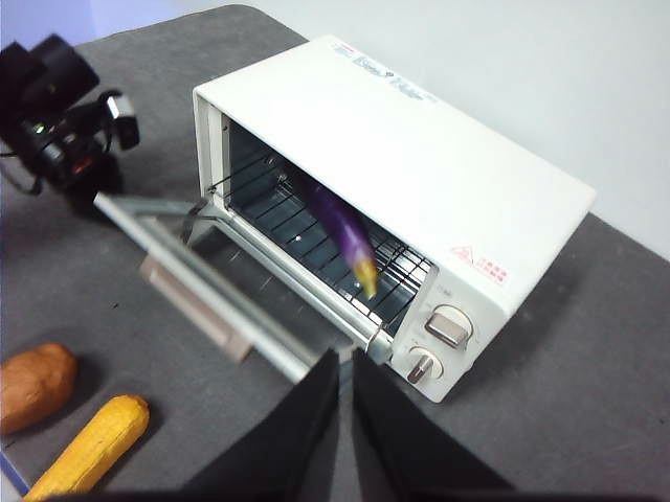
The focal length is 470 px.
Question: Between the eggplant seen at (344, 231) and the spot at pixel (230, 259), which is further from where the shot was taken?
Answer: the spot at pixel (230, 259)

Question: Distance from camera to the spot at pixel (635, 381) minus distance to the spot at pixel (49, 175): what is it? (in cm) No need to be exact. Spell it out.
Answer: eight centimetres

Question: At what distance from the camera does the spot at pixel (529, 368) appear? (in cm) No need to be exact. Spell it out.
Answer: fifty-six centimetres

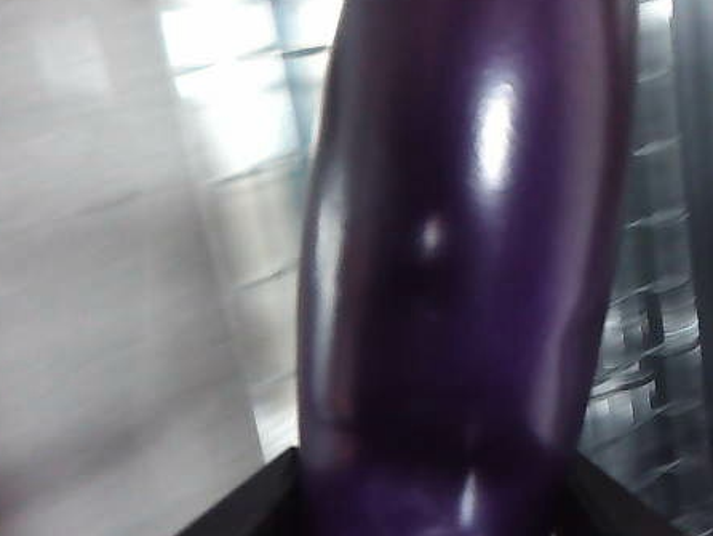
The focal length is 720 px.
Question: Between the spot at pixel (24, 95) and the spot at pixel (411, 141), which is further from where the shot was taken?
Answer: the spot at pixel (24, 95)

Question: At what distance from the camera does the eggplant seen at (459, 280) appear? (in cm) No need to be exact. Spell it out.
Answer: nine centimetres

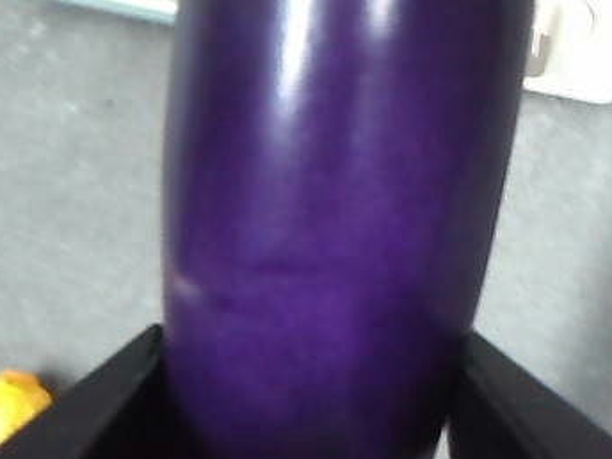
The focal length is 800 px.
Question: Between the spot at pixel (43, 132) and the glossy purple eggplant seen at (340, 141), which is further from where the shot was taken?
Answer: the spot at pixel (43, 132)

Question: At what distance from the camera does the spot at pixel (344, 73) appear? (in cm) No need to be exact. Spell it out.
Answer: eight centimetres

